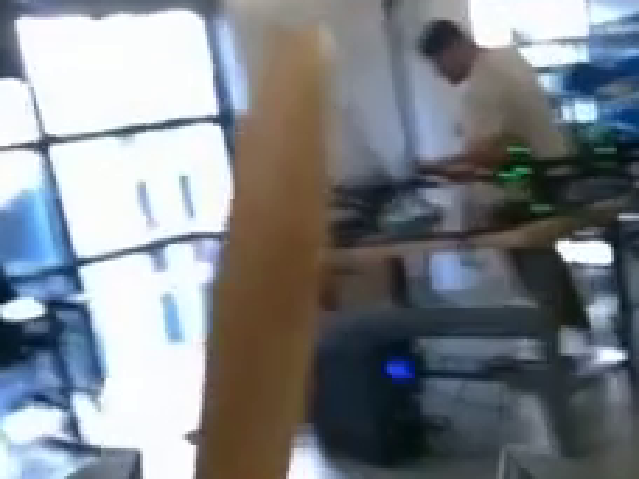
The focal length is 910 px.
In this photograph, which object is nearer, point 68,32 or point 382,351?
point 382,351

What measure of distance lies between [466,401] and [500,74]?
1.358m

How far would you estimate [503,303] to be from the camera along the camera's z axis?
11.911 feet

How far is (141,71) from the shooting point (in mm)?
4901

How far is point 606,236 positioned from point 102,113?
2565 millimetres

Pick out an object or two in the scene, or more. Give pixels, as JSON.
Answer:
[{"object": "wooden shaft", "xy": [253, 401]}]

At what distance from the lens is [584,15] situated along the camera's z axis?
507.6 cm

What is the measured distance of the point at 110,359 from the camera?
4715 millimetres

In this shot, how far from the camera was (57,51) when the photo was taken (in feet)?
15.426

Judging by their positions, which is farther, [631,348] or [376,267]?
[376,267]

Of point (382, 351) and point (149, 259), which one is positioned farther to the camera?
point (149, 259)

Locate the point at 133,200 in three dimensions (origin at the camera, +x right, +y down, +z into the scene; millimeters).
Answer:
(-992, -203, 4831)

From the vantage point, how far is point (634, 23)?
496.4cm

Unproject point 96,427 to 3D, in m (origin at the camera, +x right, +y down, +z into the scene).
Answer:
(-1.141, 0.958, 4.534)

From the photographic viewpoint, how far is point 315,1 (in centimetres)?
496.3

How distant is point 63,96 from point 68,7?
462 mm

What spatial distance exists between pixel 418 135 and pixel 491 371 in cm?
145.0

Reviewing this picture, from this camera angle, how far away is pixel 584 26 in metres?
5.064
